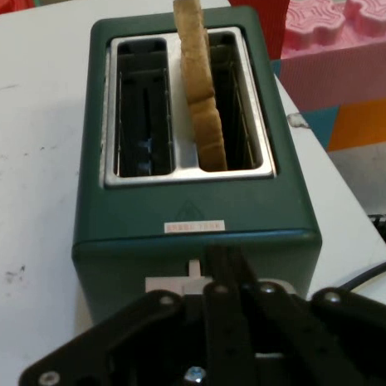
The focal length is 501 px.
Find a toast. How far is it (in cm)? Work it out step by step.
Pixel: (200, 87)
Opposite edges: (184, 86), (213, 82)
Apparent span = sqrt((213 - 184)**2 + (86 - 82)**2) = 29 px
True span ~ 1.5 cm
Depth = focal length * true span / apparent span = 501 * 1.5 / 29 = 25.9 cm
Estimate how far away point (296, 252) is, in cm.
25.1
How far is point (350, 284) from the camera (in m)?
0.388
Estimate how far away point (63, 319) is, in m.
0.398
